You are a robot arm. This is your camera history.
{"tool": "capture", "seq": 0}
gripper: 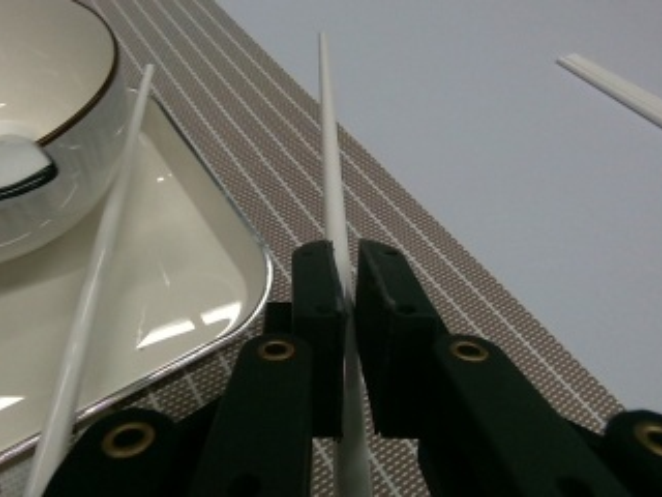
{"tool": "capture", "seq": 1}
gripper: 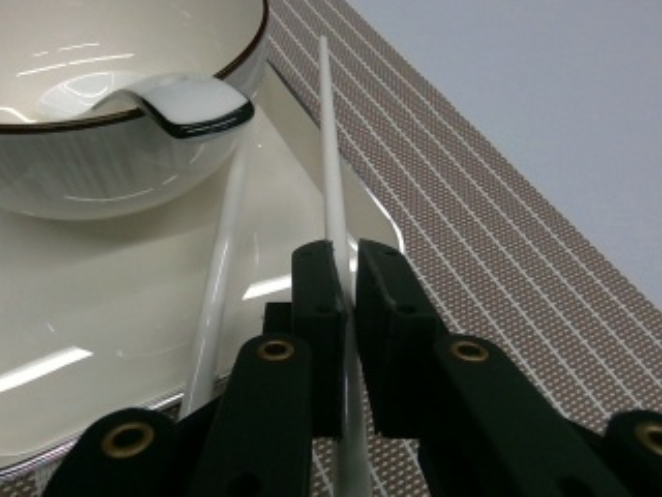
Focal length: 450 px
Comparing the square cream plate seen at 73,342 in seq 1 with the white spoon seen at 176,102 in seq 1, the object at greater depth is the square cream plate.
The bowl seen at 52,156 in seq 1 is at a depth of 9.9 cm.
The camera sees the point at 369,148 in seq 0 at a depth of 23.7 cm.
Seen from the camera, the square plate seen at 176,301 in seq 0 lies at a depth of 16.4 cm.
